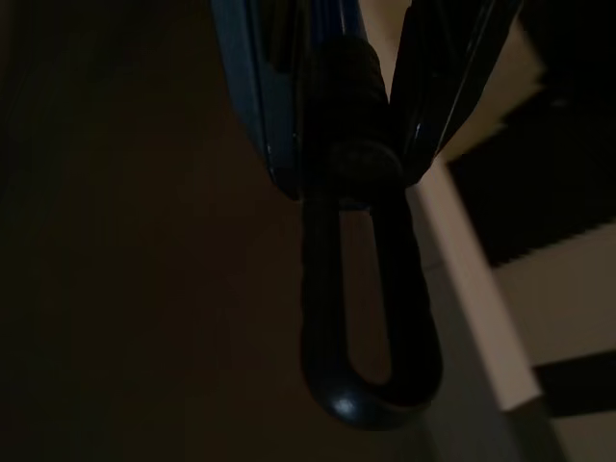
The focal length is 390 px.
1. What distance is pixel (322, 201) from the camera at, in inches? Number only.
2.9
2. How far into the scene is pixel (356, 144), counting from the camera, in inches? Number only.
3.0
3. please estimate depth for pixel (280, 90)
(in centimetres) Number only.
6.8
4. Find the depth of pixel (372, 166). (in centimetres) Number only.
7.7
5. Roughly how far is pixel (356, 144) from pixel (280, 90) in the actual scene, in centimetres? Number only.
1.9
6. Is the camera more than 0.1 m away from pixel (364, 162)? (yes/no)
No.
